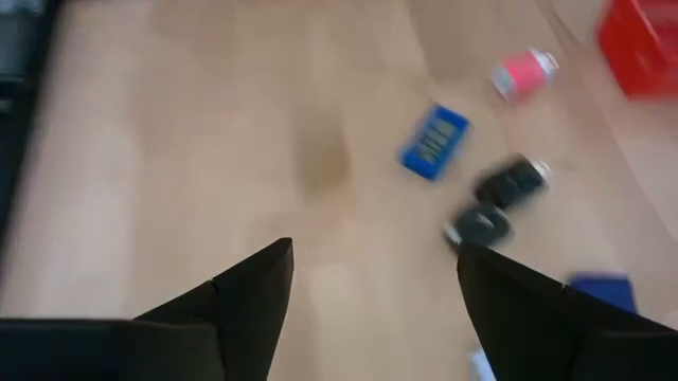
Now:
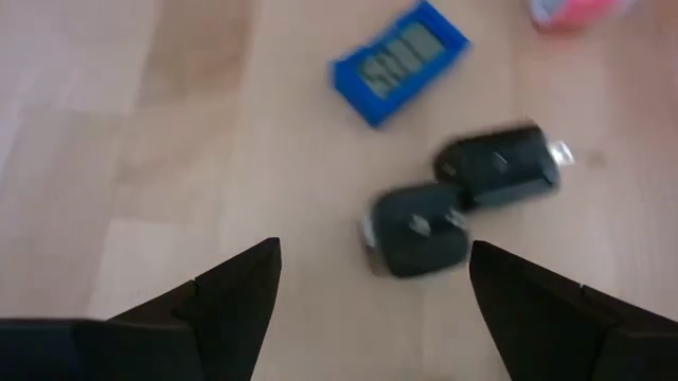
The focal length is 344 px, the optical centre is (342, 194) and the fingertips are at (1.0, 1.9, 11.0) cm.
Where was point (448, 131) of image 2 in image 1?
[474, 172]
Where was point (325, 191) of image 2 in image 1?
[417, 222]
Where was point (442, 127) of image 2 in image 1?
[469, 171]
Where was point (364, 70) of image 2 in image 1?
[418, 151]
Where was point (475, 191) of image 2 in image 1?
[503, 199]
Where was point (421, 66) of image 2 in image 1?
[447, 141]
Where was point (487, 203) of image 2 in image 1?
[513, 203]
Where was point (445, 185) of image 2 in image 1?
[485, 202]
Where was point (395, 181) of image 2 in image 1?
[454, 207]
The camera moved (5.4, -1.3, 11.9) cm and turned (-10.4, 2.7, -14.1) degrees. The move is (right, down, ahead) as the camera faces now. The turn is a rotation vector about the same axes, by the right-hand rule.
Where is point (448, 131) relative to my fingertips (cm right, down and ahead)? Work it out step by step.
Same point in image 1: (474, 172)
Lens distortion: small, but the parallax is too slight for a reliable depth
Estimated depth ≈ 17.3 cm
Right of the camera = (x - centre x) · depth / focal length = (448 - 342) · 17.3 / 344 = 5.3 cm
Down from the camera = (y - centre y) · depth / focal length = (131 - 194) · 17.3 / 344 = -3.2 cm
Offset = (right, down, depth) - fingertips = (5.3, -3.2, 17.3) - (1.0, 1.9, 11.0) = (4.3, -5.1, 6.3) cm
Would the fingertips close on that exact spot? no
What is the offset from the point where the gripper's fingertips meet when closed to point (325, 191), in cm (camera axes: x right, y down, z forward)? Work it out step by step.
Same point in image 1: (417, 222)
Lens distortion: small
With the camera's turn undone = (417, 222) rotated by (10.4, -2.7, 14.1) degrees = (399, 175)
Shift in x = 399 - 325 = 74 px
Pixels from centre = 399 - 342 = 57 px
Depth = (focal length · move right - pixels from centre · move ahead) / shift = (344 · 5.4 - 57 · 11.9) / 74 = (1857.6 - 678.3) / 74 = 1179.3 / 74 = 15.9 cm
Right of the camera = (x - centre x) · depth / focal length = (325 - 342) · 15.9 / 344 = -0.8 cm
Down from the camera = (y - centre y) · depth / focal length = (191 - 194) · 15.9 / 344 = -0.1 cm
Offset = (right, down, depth) - fingertips = (-0.8, -0.1, 15.9) - (1.0, 1.9, 11.0) = (-1.8, -2.0, 4.9) cm
Would the fingertips close on that exact spot? no
